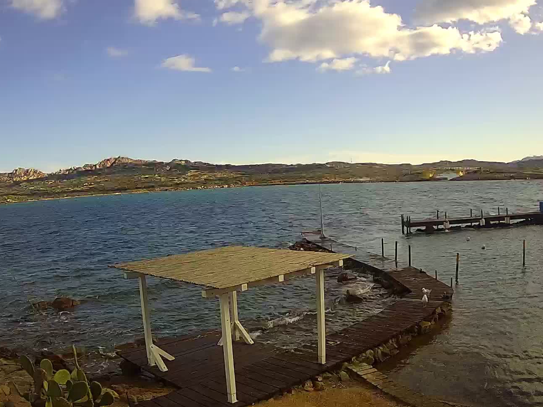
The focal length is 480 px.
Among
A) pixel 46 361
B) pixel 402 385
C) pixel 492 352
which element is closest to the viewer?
pixel 46 361

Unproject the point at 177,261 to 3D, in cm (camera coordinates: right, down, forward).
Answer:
(-242, 149, 1245)

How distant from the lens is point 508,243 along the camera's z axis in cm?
3830

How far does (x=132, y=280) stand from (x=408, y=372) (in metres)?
21.6

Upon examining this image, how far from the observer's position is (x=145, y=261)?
1253 centimetres

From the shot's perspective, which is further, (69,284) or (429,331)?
(69,284)

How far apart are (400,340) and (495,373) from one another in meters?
3.02

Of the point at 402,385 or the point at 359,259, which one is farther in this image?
the point at 359,259

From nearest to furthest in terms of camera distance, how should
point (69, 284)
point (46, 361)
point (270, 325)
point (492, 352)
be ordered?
point (46, 361) → point (492, 352) → point (270, 325) → point (69, 284)

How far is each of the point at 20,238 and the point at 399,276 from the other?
2301 inches

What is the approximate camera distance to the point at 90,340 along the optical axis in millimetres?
19079

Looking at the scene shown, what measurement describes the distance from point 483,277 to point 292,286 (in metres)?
10.5

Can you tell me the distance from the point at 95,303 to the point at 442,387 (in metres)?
19.1

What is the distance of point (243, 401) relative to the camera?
10.4 m

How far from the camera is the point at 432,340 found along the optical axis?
16683 mm

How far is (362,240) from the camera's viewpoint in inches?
1805

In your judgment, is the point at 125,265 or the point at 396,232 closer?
the point at 125,265

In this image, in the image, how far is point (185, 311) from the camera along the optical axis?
75.6 ft

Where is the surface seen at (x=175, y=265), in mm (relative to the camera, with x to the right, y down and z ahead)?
(-2377, 1529, 11891)

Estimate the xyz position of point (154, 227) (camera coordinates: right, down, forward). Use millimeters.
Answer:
(-18132, 3762, 74754)

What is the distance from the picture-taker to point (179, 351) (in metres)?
13.9

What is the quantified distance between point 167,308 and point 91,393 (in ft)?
59.8

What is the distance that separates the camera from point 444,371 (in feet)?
46.0
